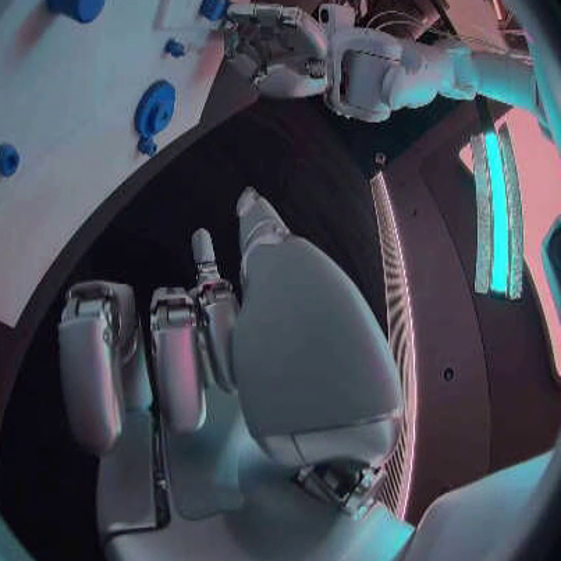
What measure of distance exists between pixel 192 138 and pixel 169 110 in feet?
0.68

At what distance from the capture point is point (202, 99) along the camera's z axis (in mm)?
251

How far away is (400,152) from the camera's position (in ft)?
7.08

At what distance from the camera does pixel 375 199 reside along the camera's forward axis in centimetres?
223.1

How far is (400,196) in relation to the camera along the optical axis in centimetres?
192.5

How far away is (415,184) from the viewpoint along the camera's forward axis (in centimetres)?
180.6

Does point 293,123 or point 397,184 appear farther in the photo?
point 397,184

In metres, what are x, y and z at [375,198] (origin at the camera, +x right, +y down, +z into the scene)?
(1.281, -0.851, 2.244)

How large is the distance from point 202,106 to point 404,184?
2.47 m

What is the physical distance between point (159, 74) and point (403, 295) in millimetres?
1849

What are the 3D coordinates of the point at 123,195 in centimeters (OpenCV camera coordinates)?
(-24.4, -10.6, 21.3)

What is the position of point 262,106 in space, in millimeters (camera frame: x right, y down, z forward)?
(-117, -1148, 1273)

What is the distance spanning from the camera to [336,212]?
4.794 feet

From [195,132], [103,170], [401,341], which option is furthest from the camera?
[401,341]

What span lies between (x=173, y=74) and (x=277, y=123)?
1.45m

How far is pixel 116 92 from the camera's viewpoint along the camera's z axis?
0.291ft

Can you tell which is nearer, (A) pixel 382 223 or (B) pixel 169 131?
(B) pixel 169 131

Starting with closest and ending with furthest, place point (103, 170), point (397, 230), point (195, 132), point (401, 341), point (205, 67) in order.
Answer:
1. point (103, 170)
2. point (205, 67)
3. point (195, 132)
4. point (401, 341)
5. point (397, 230)

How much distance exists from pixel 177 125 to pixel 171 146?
5.8 cm

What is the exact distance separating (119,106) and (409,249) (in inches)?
81.34

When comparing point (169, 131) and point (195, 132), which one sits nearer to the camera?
point (169, 131)

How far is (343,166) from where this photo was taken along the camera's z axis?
1.92 meters

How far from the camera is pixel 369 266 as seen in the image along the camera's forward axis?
1.56 metres
